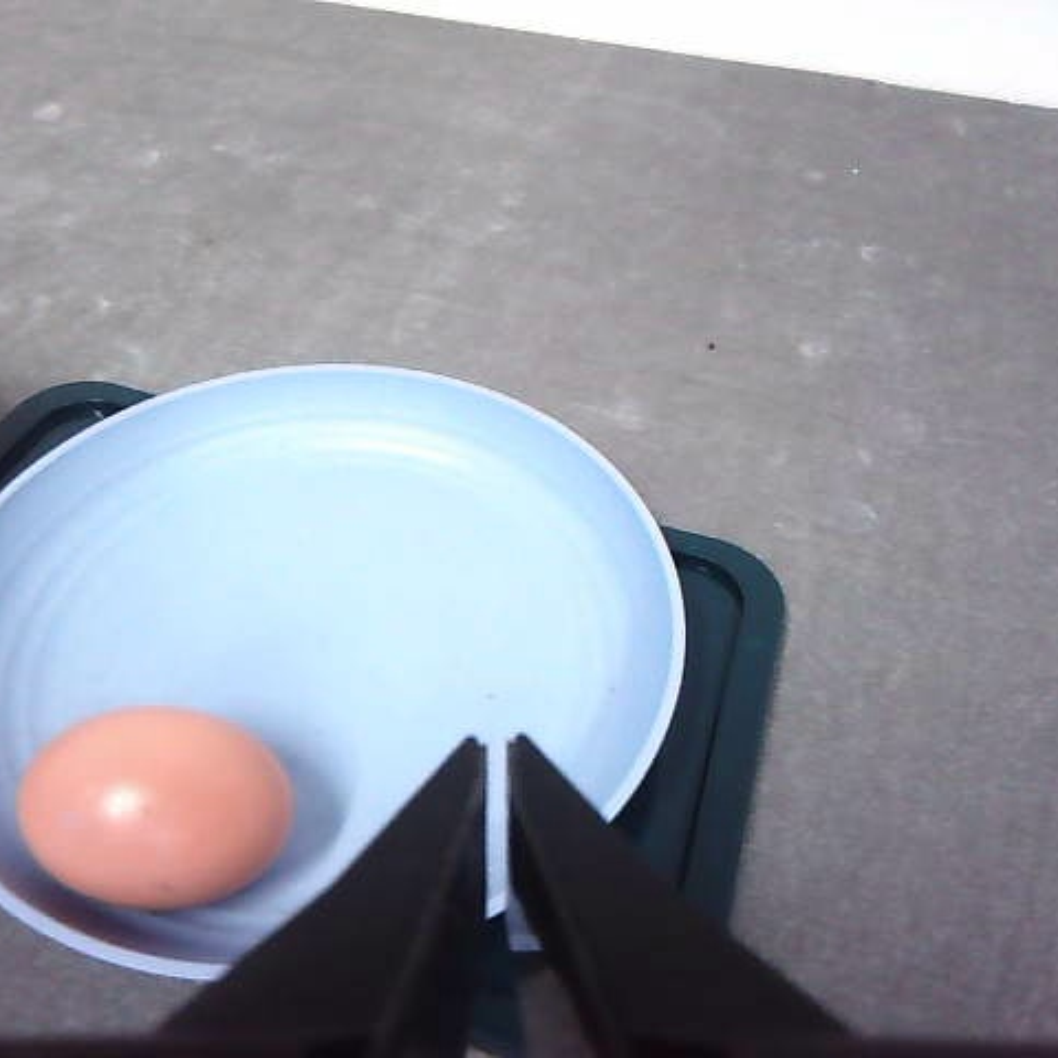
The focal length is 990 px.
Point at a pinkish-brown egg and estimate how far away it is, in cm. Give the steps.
Location: (153, 805)
Edges: (16, 807), (292, 807)
Size in the image = 292 - 16 = 276 px
True size ≈ 5.8 cm
Distance = focal length × true size / size in the image = 990 × 5.8 / 276 = 20.8 cm
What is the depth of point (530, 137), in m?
0.515
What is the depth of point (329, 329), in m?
0.398
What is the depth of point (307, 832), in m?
0.243
